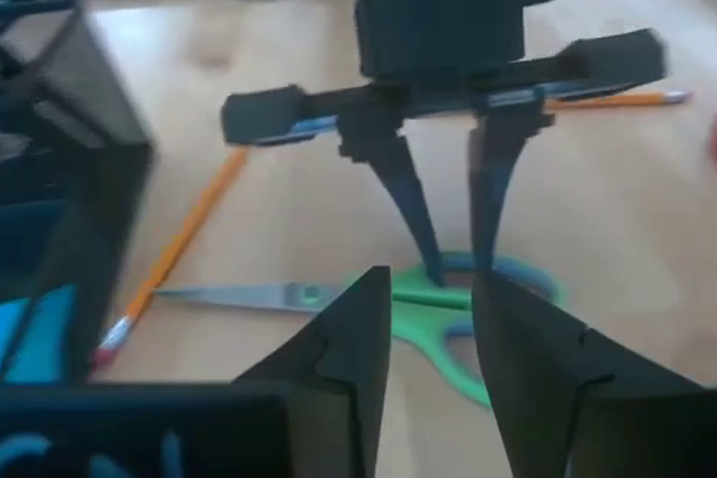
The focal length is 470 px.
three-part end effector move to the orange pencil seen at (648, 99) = Right by 6.9in, up by 0.7in, forward by 9.8in.
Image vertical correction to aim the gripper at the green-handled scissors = Down.
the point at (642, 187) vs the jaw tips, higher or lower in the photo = Higher.
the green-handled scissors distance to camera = 8.5in.
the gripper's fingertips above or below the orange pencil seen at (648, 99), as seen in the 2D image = Below.
